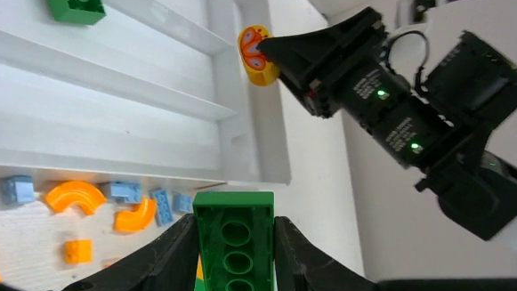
[request] Which is nearer to the camera, would you say: the yellow lego near (x=78, y=250) or the white tray?
[reply] yellow lego
[request] Tell me the width of the yellow lego near (x=78, y=250) in the real world. Measure in inches. Number only.
[reply] 0.7
